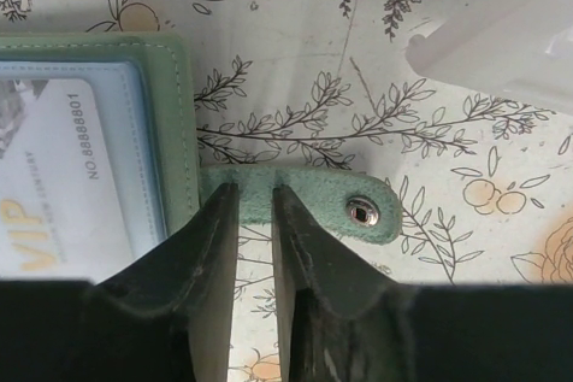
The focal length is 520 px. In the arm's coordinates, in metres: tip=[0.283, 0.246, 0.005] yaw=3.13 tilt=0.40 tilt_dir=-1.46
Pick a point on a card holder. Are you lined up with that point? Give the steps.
Card holder: pixel (136, 72)
Spot straight below the gripper: (254, 193)
Error right in the picture ~ -0.028 m
Error up in the picture ~ 0.040 m
Picture right, in the arm's axes = (cos(yaw), sin(yaw)) = (cos(3.13), sin(3.13)) = (-1.000, 0.012)
Picture up, in the arm's axes = (-sin(yaw), cos(yaw)) = (-0.012, -1.000)
Move = error right * picture right + error up * picture up = -0.028 * (-1.000, 0.012) + 0.040 * (-0.012, -1.000) = (0.028, -0.040) m
Target = tip + move = (0.283, 0.246) + (0.028, -0.040) = (0.311, 0.206) m
Distance to move = sqrt(0.028**2 + (-0.040)**2) = 0.049 m
Lined up (within 0.02 m)? 0.049 >= 0.02, so no
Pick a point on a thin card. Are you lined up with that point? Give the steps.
Thin card: pixel (9, 141)
Spot straight below the gripper: (254, 193)
Error right in the picture ~ -0.064 m
Error up in the picture ~ 0.021 m
Picture right, in the arm's axes = (cos(yaw), sin(yaw)) = (cos(3.13), sin(3.13)) = (-1.000, 0.012)
Picture up, in the arm's axes = (-sin(yaw), cos(yaw)) = (-0.012, -1.000)
Move = error right * picture right + error up * picture up = -0.064 * (-1.000, 0.012) + 0.021 * (-0.012, -1.000) = (0.064, -0.022) m
Target = tip + move = (0.283, 0.246) + (0.064, -0.022) = (0.347, 0.224) m
Distance to move = sqrt(0.064**2 + (-0.022)**2) = 0.068 m
Lined up (within 0.02 m)? 0.068 >= 0.02, so no
